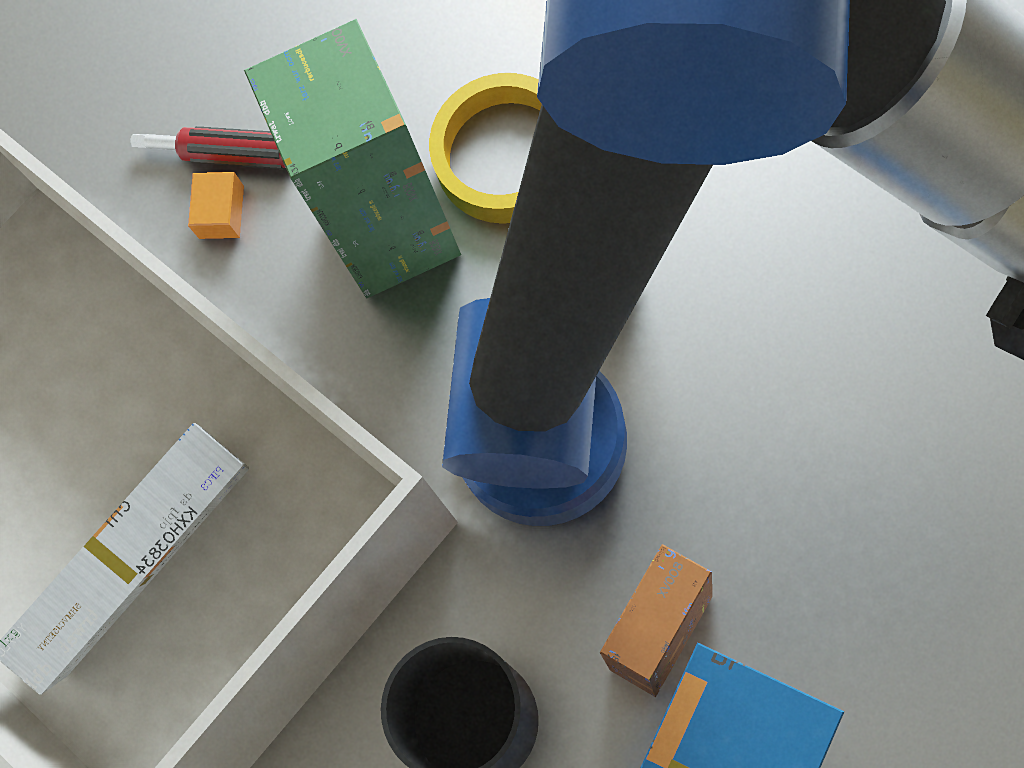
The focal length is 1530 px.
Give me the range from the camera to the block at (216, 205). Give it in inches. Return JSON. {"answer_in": 38.9}
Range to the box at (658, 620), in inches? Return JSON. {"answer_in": 32.0}
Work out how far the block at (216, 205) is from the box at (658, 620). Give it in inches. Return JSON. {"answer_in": 15.8}
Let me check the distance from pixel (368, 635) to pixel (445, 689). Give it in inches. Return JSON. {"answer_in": 2.3}
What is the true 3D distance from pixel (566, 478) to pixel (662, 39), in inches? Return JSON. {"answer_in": 19.0}
